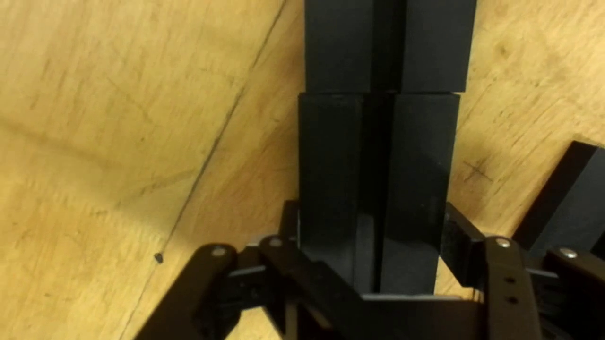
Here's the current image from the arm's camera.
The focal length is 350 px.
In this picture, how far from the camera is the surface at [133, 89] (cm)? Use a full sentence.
The distance between the lens and the surface at [133, 89] is 15.2 cm.
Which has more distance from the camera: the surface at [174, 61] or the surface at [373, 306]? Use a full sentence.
Of the surface at [373, 306] and the surface at [174, 61], the camera is farther from the surface at [174, 61].
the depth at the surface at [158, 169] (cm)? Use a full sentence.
In camera coordinates, the surface at [158, 169] has a depth of 16.3 cm.
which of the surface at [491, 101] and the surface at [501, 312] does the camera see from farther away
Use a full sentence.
Ranking the surface at [491, 101] and the surface at [501, 312] by depth, the farther comes out as the surface at [491, 101].
